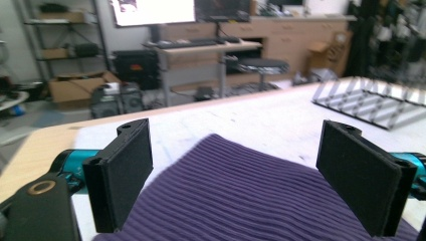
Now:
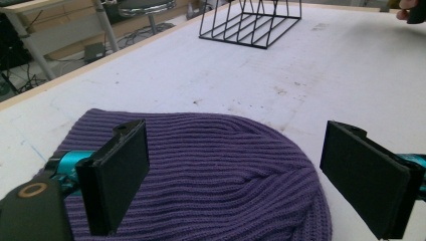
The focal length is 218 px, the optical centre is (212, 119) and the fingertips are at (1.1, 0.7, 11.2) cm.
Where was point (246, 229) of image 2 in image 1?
out of view
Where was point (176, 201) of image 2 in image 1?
[278, 234]
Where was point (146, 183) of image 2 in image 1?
[252, 207]
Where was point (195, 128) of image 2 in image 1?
[304, 178]
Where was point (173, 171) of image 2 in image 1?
[279, 207]
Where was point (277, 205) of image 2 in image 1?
out of view
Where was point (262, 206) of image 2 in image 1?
out of view
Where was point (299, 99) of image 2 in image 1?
out of view
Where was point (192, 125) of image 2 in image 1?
[301, 174]
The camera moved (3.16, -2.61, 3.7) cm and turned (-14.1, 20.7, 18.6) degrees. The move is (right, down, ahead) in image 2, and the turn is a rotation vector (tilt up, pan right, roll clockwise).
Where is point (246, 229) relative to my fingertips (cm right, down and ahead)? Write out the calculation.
Same point in image 1: out of view, so can't triangulate
Estimated depth ≈ 14.5 cm
Right of the camera = (x − centre x) × depth ÷ focal length = (246 − 212) × 14.5 ÷ 218 = 2.3 cm
Down from the camera = (y − centre y) × depth ÷ focal length = (229 − 119) × 14.5 ÷ 218 = 7.3 cm
From the fingertips = (right, down, depth) − fingertips = (2.3, 7.3, 14.5) − (1.1, 0.7, 11.2) = (1.2, 6.6, 3.3) cm
Would the fingertips close on that exact spot? no
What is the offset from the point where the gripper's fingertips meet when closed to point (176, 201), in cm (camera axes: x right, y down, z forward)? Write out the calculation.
Same point in image 1: (278, 234)
Lens distortion: small
Without the rotation = (278, 234) rotated by (14.1, -20.7, -18.6) degrees = (217, 157)
Shift in y = 157 − 201 = -44 px
Pixels from centre = 157 − 119 = 38 px
Depth = (focal length × move down − pixels from centre × move ahead) ÷ shift = (218 × (-2.61) − 38 × 3.7) ÷ (-44) = (-568.98 − 140.6) ÷ (-44) = -709.58 ÷ (-44) = 16.1 cm
Right of the camera = (x − centre x) × depth ÷ focal length = (176 − 212) × 16.1 ÷ 218 = -2.7 cm
Down from the camera = (y − centre y) × depth ÷ focal length = (201 − 119) × 16.1 ÷ 218 = 6.1 cm
From the fingertips = (right, down, depth) − fingertips = (-2.7, 6.1, 16.1) − (1.1, 0.7, 11.2) = (-3.8, 5.4, 4.9) cm
Would the fingertips close on that exact spot? no
